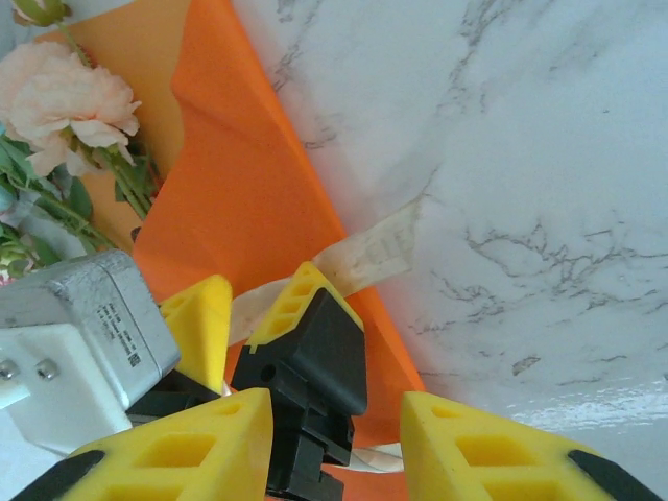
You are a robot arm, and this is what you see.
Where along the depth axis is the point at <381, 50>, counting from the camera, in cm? Its depth is about 17.0 centimeters.
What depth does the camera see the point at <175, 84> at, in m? About 0.201 meters.
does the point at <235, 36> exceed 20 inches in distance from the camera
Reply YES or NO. NO.
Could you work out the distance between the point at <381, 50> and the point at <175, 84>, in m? 0.103 meters or so.
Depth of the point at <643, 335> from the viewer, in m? Roughly 0.149 meters.
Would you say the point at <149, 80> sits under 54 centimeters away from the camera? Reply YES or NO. YES.
